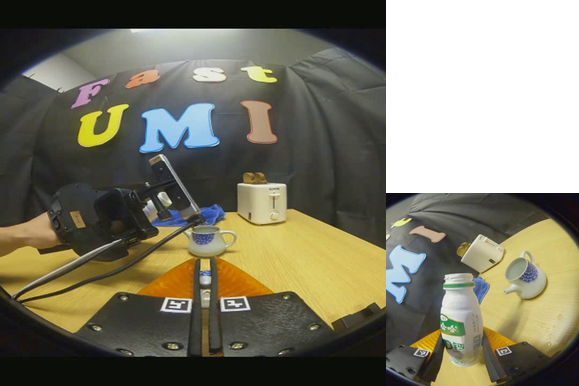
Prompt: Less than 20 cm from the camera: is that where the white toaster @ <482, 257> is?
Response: no

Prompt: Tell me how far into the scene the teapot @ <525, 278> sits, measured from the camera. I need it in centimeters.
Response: 15.3 cm

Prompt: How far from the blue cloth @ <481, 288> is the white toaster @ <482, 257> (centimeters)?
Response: 19.8 cm

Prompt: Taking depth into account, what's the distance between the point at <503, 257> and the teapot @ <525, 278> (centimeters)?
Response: 38.8 cm

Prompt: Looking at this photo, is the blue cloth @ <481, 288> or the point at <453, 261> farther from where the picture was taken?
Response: the point at <453, 261>

